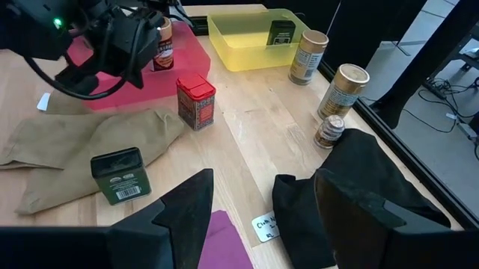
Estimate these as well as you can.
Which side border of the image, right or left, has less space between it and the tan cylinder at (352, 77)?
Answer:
right
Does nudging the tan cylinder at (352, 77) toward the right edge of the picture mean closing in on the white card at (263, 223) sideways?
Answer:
no
